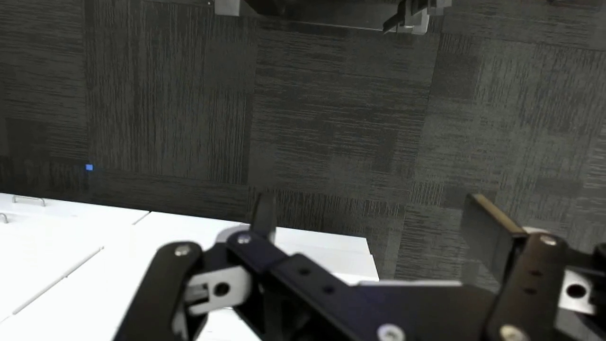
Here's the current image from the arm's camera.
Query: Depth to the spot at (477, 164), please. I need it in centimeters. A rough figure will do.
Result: 127 centimeters
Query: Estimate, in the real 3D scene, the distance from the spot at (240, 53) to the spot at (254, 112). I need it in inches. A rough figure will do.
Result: 8 inches
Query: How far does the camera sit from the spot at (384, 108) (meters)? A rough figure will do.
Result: 1.23 meters
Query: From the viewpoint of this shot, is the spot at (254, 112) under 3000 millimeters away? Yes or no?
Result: yes
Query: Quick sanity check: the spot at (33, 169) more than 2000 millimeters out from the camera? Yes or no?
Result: no
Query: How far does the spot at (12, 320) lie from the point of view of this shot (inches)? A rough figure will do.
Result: 26 inches
